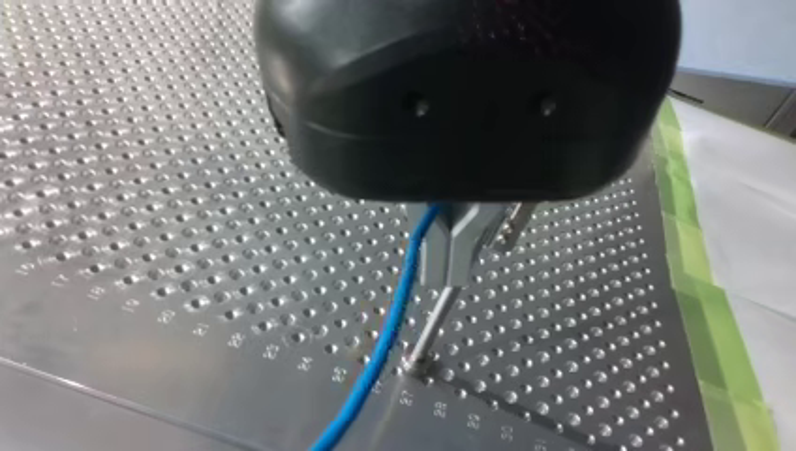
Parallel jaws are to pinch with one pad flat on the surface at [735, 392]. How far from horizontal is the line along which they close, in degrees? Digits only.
90
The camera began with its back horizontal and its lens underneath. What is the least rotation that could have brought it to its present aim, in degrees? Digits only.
52
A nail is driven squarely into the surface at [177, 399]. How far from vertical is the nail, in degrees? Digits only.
0
